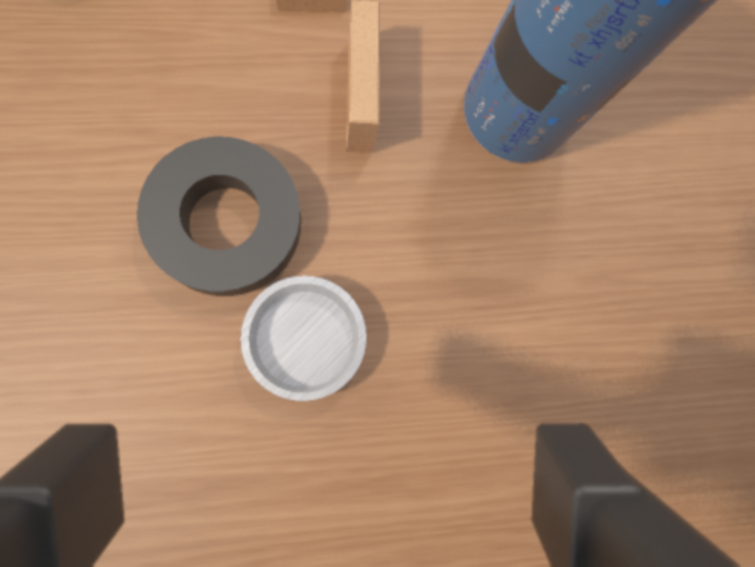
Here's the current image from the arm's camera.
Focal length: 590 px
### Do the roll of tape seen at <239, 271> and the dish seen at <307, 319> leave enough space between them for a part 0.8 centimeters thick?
No

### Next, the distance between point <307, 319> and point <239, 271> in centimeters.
3.6

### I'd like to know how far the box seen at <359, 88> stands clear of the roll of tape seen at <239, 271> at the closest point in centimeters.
3.0

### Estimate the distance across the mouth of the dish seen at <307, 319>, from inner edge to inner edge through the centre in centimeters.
4.4

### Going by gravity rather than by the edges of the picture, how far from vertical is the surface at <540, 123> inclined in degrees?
0

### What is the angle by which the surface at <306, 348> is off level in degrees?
0

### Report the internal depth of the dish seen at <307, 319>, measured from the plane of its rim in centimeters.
1.2

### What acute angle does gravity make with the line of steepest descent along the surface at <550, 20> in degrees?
0

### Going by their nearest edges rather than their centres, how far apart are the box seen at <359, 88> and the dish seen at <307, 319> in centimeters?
6.2

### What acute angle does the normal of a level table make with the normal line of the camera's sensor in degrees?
10

